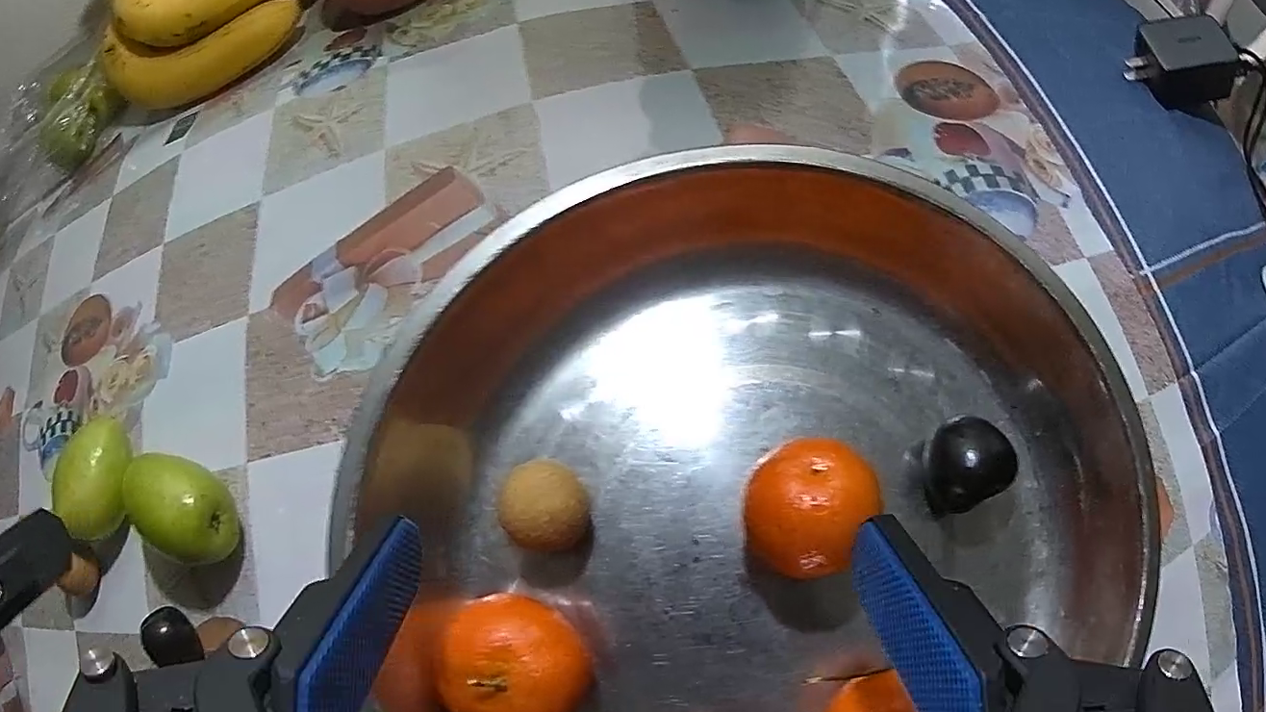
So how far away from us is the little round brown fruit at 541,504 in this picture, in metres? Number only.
0.15
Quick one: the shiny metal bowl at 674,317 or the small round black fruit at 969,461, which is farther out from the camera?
shiny metal bowl
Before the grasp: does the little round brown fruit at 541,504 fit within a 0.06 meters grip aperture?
yes
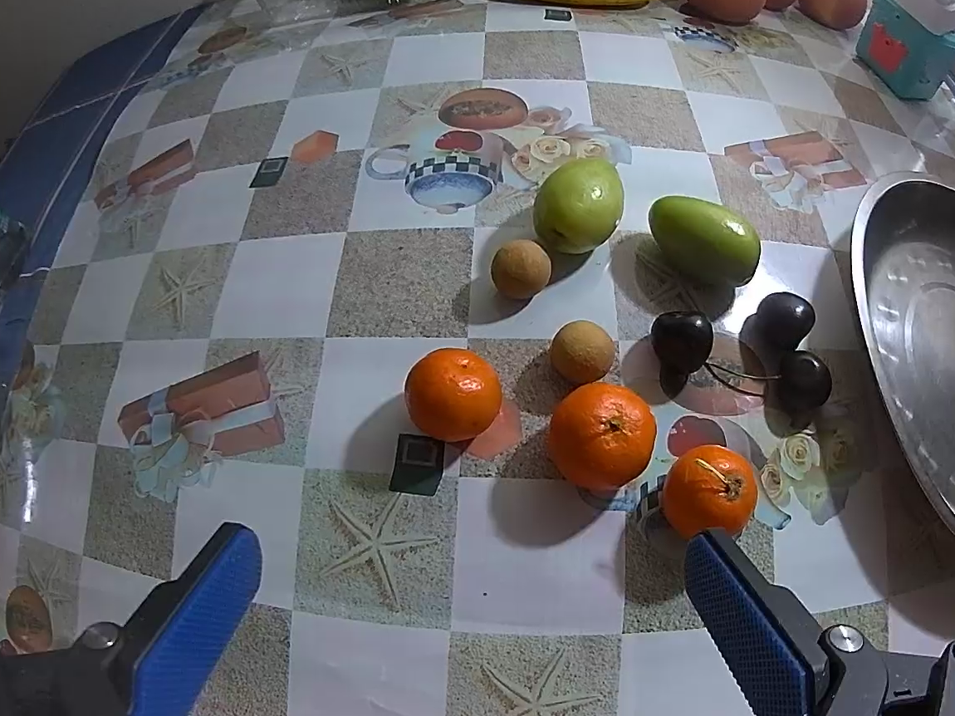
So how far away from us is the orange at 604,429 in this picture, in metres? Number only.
0.17
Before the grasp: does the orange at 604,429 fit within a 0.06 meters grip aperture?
yes
